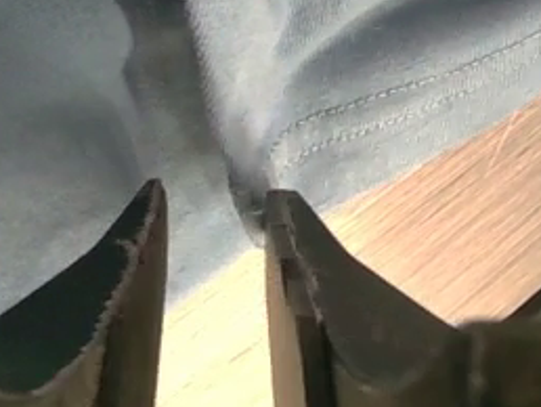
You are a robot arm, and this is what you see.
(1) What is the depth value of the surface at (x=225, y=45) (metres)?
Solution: 0.13
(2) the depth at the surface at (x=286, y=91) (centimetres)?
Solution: 16
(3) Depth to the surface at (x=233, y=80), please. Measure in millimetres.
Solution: 141
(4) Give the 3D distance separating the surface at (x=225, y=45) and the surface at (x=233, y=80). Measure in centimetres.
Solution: 1
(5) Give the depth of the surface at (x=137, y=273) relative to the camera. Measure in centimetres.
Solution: 11
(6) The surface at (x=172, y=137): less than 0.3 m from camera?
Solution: yes
